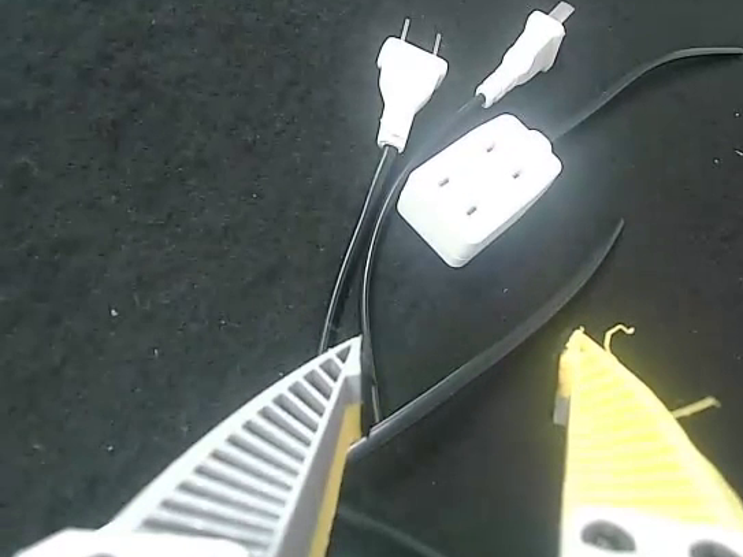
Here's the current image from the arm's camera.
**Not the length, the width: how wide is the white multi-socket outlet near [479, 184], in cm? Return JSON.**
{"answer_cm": 3.0}

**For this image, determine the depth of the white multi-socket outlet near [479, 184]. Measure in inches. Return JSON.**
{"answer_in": 7.4}

